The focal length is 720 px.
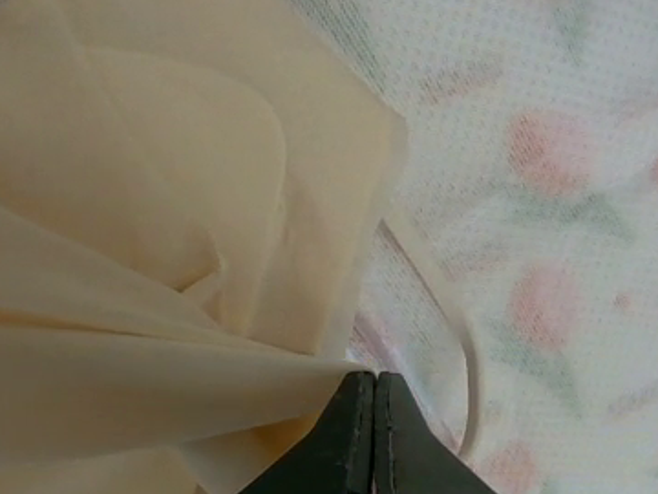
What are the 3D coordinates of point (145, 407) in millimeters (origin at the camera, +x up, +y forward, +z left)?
(-35, 156, 40)

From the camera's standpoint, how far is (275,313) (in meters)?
0.164

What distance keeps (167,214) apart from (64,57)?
38mm

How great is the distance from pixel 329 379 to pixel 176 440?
0.036m

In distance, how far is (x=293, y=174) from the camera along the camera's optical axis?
0.545 ft

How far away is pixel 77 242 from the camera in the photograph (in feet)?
0.525

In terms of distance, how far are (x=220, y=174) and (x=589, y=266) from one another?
0.107 meters

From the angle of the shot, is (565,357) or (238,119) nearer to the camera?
(238,119)

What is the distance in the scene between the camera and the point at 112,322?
159 millimetres

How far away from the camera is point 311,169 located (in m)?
0.167

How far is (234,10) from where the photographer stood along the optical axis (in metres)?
0.157

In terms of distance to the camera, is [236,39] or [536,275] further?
[536,275]

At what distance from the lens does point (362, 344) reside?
181mm

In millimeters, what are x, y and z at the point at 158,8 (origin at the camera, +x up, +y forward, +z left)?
(49, 155, 35)

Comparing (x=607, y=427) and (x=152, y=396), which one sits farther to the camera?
(x=607, y=427)

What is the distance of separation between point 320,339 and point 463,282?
48 mm

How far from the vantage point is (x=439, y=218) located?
184 millimetres

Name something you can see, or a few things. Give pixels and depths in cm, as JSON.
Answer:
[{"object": "thin bra strap", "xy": [472, 365], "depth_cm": 19.7}, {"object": "bag", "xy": [653, 136], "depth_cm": 19.5}]
